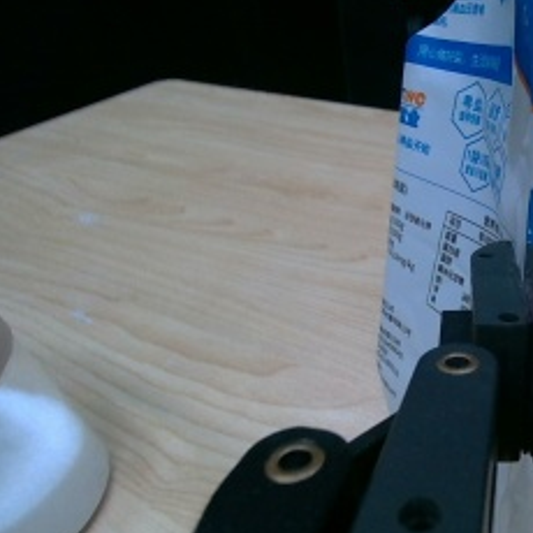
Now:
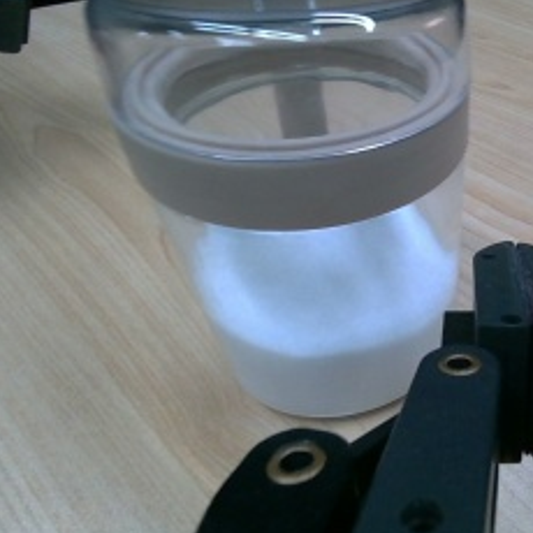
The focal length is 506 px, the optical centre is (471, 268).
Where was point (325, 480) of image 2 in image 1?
on the gripper
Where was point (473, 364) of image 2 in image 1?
on the gripper
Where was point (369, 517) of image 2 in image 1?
on the gripper
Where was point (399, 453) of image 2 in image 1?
on the gripper
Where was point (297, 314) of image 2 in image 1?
out of view
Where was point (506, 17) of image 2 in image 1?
[251, 143]
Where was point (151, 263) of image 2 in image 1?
out of view
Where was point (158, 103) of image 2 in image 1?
out of view
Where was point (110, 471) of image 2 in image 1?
out of view
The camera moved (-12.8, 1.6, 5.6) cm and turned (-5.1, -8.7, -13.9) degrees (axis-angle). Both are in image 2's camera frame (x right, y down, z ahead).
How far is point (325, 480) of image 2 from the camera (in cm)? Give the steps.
Match in image 1: it moves with the camera, so can't triangulate
Depth ≈ 5.6 cm
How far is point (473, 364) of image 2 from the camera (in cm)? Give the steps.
Match in image 1: it moves with the camera, so can't triangulate
Depth ≈ 7.4 cm
